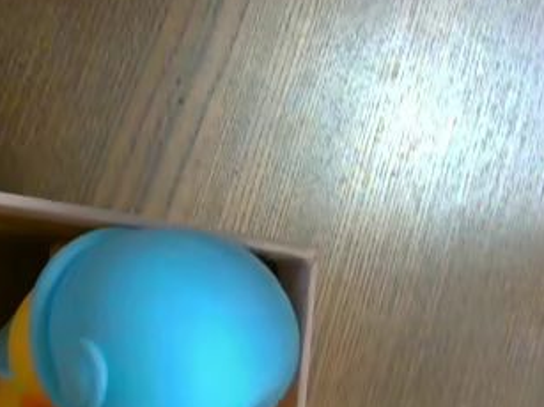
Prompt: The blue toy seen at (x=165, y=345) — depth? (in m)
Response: 0.077 meters

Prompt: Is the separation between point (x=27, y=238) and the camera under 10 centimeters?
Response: No

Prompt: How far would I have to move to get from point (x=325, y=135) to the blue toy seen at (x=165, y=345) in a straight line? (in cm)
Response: 17.4 centimeters

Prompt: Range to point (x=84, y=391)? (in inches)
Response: 2.9 inches

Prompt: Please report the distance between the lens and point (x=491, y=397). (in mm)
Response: 263 millimeters

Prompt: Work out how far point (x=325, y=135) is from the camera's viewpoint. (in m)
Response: 0.241 meters

